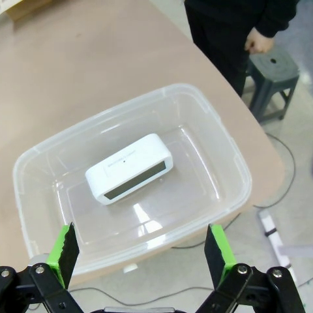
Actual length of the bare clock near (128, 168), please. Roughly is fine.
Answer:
~132 mm
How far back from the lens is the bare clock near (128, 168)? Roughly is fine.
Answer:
~352 mm
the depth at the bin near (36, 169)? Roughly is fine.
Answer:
~398 mm
